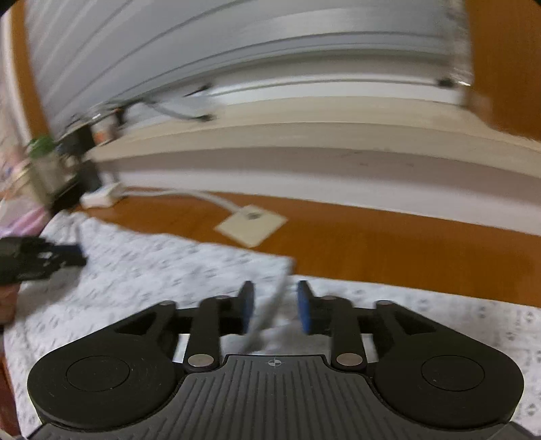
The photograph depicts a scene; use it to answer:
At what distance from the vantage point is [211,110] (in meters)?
0.341

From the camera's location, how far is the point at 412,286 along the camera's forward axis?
18.8cm

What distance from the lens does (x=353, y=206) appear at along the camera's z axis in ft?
0.951

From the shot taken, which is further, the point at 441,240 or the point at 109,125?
the point at 109,125

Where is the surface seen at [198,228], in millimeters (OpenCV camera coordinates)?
(-99, 4, 310)

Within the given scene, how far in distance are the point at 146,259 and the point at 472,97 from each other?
0.412 metres

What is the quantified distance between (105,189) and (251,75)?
1.200 feet

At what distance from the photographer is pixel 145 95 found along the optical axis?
40.7cm

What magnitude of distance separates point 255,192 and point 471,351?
1.049 ft

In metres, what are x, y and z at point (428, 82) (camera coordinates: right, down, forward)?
(0.193, -0.181, 0.239)

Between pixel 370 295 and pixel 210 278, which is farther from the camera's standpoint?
pixel 210 278

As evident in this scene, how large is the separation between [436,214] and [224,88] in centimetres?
36.0

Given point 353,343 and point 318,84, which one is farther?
point 318,84

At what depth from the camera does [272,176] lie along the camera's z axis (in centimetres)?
32.0

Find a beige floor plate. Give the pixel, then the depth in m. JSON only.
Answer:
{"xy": [252, 225], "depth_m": 0.292}

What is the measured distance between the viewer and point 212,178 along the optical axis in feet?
1.200

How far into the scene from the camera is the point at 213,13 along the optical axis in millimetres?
267

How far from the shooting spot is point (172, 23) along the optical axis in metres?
0.293
